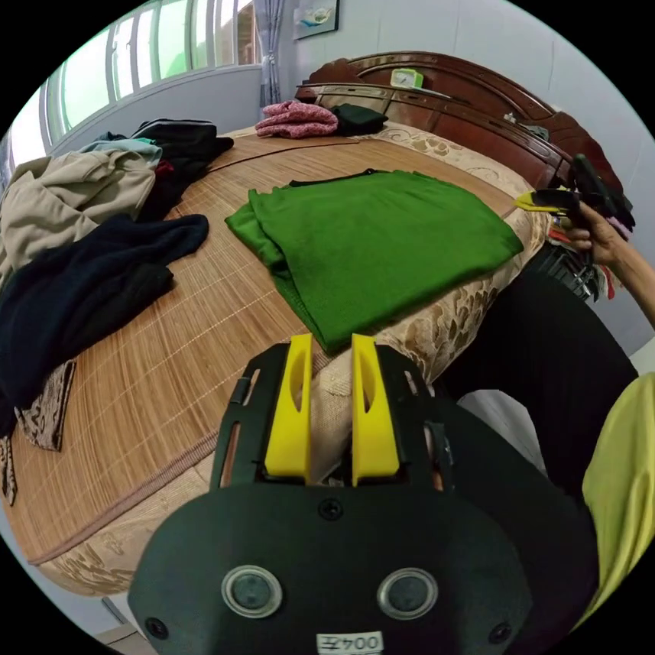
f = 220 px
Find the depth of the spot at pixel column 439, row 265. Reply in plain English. Approximately 34.5 cm.
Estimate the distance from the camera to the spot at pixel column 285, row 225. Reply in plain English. The camera is 35.1 cm from the spot at pixel column 285, row 225.
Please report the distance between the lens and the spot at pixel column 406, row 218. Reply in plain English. Around 42.9 cm.
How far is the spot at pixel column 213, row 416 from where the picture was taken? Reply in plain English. Maybe 22.4 cm.
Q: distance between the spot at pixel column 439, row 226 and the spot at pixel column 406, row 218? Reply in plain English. They're about 7.9 cm apart.
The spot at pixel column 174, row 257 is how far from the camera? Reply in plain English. It's roughly 38.9 cm from the lens.
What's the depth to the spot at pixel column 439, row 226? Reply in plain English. 42.8 cm, roughly.
